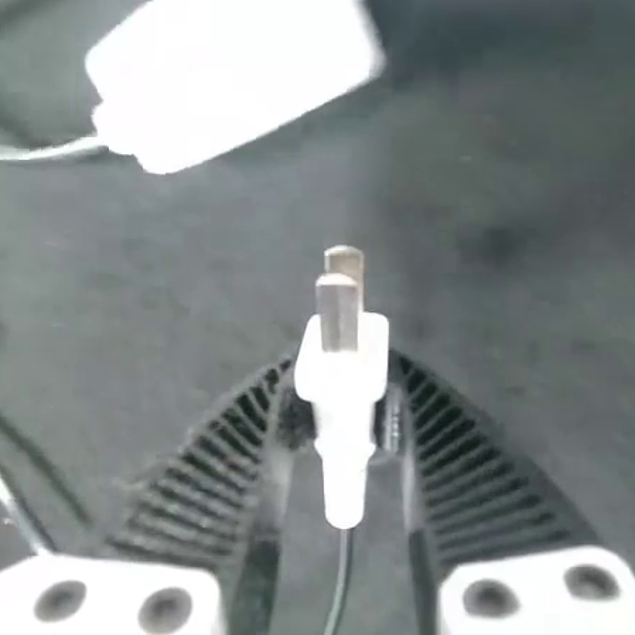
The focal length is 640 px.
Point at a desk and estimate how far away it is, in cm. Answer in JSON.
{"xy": [618, 239], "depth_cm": 12.8}
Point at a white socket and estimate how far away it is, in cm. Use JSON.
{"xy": [229, 62], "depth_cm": 13.4}
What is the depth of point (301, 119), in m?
0.138
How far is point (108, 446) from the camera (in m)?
0.183
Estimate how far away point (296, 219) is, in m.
0.146
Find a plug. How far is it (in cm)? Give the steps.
Pixel: (342, 359)
Edges: (294, 378), (383, 395)
Span in pixels = sqrt((383 - 294)**2 + (395 - 378)**2) = 91 px
True span ~ 1.6 cm
Depth = focal length * true span / span in pixels = 640 * 1.6 / 91 = 11.3 cm
